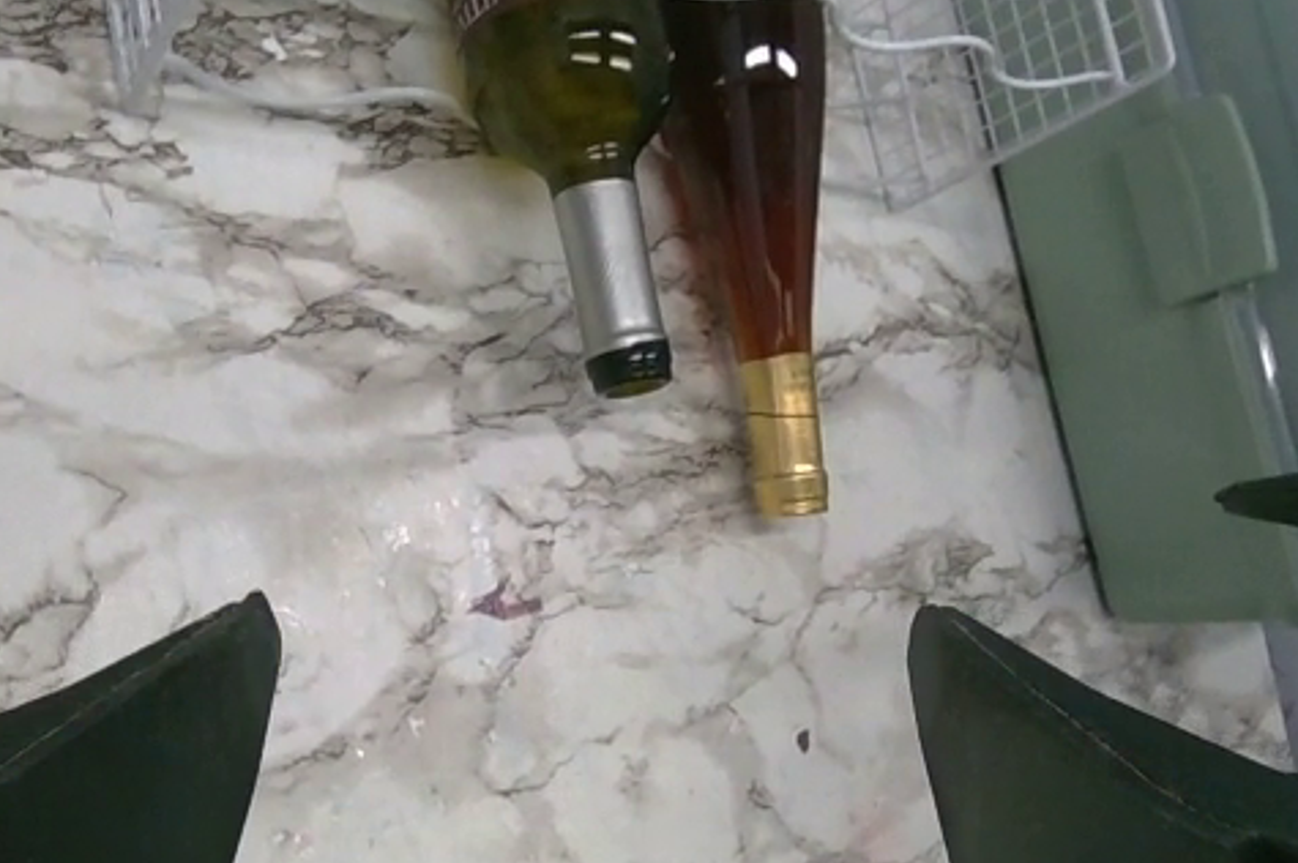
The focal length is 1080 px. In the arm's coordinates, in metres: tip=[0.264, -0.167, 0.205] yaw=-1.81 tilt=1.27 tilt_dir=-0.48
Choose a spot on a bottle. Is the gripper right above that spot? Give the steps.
Bottle: pixel (556, 17)
Going straight down, the gripper lands at: (192, 731)
Offset right in the image ≈ 0.062 m
Offset up in the image ≈ 0.219 m
Image right, in the arm's axes = (cos(yaw), sin(yaw)) = (cos(-1.81), sin(-1.81)) = (-0.237, -0.972)
Image up, in the arm's axes = (-sin(yaw), cos(yaw)) = (0.972, -0.237)
Move = offset right × image right + offset up × image up = 0.062 × (-0.237, -0.972) + 0.219 × (0.972, -0.237) = (0.198, -0.112) m
New position = tip + move = (0.264, -0.167) + (0.198, -0.112) = (0.462, -0.279) m
Length of the move = √(0.198² + (-0.112)²) = 0.227 m
Lined up (within 0.02 m)? 0.227 ≥ 0.02, so no
